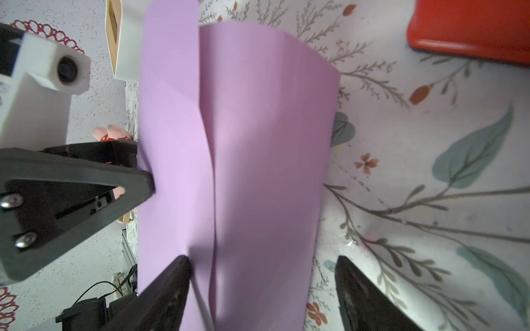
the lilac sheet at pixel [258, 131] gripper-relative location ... Left: 0.2 centimeters, up: 6.6 centimeters, forward: 0.6 centimeters
